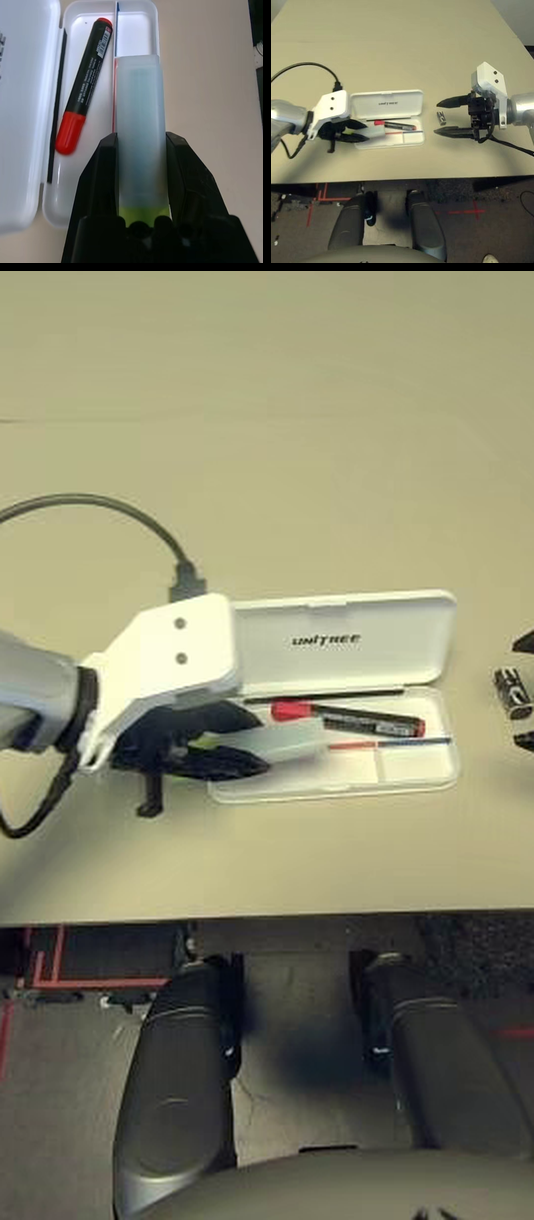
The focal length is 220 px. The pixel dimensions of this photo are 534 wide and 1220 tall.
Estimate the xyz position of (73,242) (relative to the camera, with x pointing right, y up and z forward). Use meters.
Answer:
(-0.017, -0.032, 0.062)

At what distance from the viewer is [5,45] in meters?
0.141

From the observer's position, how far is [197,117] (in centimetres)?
18.3

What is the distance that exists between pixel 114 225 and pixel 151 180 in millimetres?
50

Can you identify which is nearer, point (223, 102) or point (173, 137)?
point (173, 137)

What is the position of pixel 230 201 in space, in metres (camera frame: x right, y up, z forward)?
(0.074, -0.053, 0.163)

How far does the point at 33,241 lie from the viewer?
15.3cm

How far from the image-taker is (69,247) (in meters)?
0.062

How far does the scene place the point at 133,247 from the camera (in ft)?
0.198

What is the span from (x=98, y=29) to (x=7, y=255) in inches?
7.57

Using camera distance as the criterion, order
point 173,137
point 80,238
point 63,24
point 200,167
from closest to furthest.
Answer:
point 80,238 → point 200,167 → point 173,137 → point 63,24

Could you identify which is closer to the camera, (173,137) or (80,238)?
(80,238)

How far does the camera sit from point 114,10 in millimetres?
208

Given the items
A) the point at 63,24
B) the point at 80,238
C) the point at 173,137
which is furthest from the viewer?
the point at 63,24

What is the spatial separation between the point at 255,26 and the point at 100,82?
3.901ft

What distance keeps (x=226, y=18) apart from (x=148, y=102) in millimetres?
155

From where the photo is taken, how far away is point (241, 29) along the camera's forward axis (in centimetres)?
20.8

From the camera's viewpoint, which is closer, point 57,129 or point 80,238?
point 80,238

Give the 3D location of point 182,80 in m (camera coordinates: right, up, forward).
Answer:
(0.045, 0.045, 0.193)

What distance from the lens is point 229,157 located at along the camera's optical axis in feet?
0.567

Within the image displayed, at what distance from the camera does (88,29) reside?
8.03 inches

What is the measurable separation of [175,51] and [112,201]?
0.165 m

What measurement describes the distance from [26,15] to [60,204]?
14.5cm
